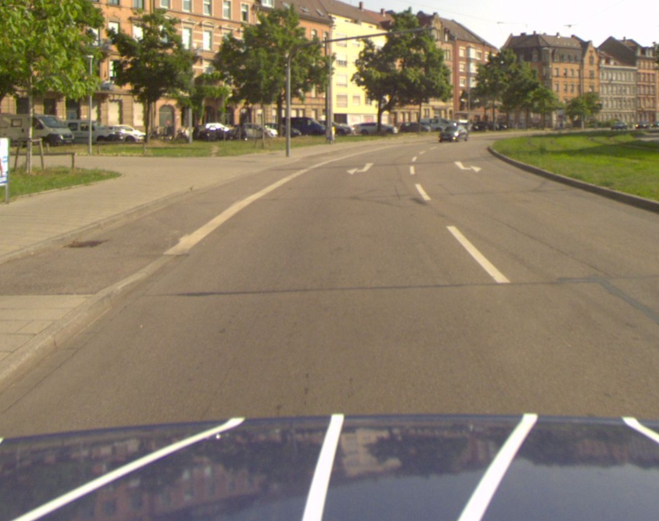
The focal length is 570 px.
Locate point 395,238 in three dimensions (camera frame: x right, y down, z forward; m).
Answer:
(0.95, -0.35, 8.46)

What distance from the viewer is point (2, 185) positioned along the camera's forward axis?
10.7 meters

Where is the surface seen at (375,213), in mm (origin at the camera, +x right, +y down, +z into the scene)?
(855, -921, 10869)

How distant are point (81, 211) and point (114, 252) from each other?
339 centimetres

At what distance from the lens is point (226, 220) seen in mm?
10462

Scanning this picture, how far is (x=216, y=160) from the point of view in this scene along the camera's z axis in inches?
953

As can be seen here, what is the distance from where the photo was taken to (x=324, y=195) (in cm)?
1346

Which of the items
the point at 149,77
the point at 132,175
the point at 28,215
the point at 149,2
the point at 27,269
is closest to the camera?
the point at 27,269

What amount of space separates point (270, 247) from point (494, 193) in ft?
22.8

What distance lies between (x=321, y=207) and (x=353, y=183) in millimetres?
5011

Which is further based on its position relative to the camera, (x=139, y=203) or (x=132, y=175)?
(x=132, y=175)

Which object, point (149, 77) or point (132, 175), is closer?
point (132, 175)

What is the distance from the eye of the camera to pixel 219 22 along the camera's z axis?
56389mm

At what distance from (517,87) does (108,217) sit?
241 feet

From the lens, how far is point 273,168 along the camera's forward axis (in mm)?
22007

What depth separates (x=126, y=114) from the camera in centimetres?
5056

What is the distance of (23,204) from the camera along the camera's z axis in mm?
11592

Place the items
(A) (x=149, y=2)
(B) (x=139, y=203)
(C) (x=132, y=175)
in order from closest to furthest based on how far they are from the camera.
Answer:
(B) (x=139, y=203), (C) (x=132, y=175), (A) (x=149, y=2)

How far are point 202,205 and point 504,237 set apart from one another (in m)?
6.76

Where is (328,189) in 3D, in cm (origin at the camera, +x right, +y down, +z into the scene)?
(-5, -184, 1462)

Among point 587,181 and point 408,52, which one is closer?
point 587,181

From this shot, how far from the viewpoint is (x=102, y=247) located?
28.6 feet

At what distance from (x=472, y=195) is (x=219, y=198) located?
5.89 meters
